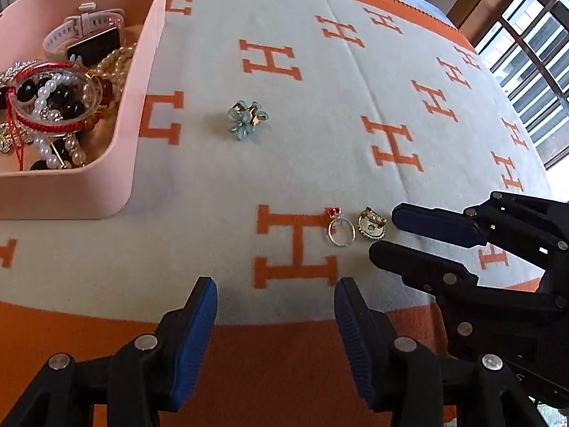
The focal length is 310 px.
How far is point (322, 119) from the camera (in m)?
0.203
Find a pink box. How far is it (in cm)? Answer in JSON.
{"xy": [109, 190], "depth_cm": 12.0}
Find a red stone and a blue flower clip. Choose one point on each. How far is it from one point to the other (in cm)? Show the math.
Red stone: at (341, 227), depth ≈ 17.0 cm
Blue flower clip: at (246, 118), depth ≈ 16.9 cm
Difference across the image ≈ 8.3 cm
Depth difference = 17.0 - 16.9 = 0.1 cm
Distance = √(difference across the image² + depth difference²) = √(8.3² + 0.1²) = 8.3 cm
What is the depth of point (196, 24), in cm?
21.8
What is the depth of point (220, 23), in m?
0.226
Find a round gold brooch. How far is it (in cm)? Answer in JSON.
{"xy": [372, 223], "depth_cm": 17.5}
